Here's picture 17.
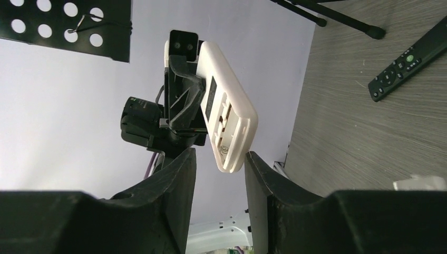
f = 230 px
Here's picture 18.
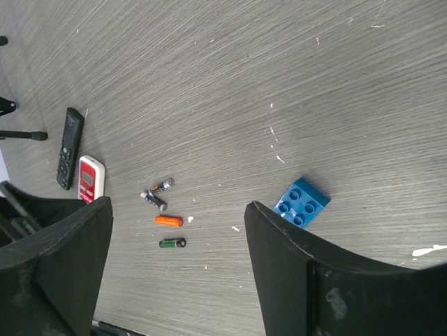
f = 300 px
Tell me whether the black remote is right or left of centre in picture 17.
Right
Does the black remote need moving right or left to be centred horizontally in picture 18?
Right
